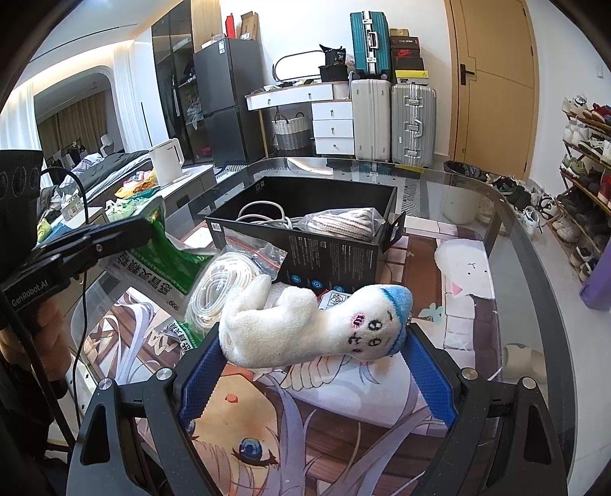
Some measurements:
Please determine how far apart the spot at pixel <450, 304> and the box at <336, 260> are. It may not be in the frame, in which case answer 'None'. Around 12.6 centimetres.
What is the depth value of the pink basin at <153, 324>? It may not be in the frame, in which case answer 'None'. None
